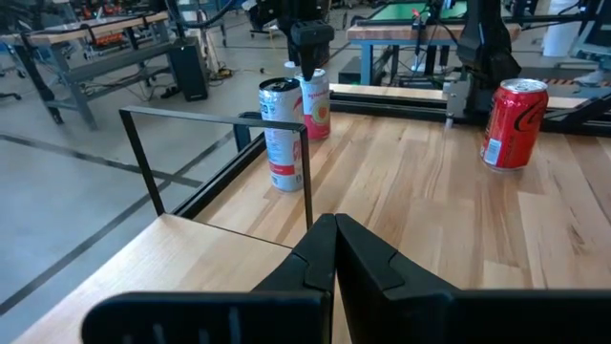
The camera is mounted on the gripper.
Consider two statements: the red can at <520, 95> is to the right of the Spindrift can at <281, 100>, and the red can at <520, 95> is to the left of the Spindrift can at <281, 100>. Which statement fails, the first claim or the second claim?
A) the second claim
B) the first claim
A) the second claim
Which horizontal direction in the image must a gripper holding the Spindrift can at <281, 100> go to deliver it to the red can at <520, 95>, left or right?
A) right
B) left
A) right
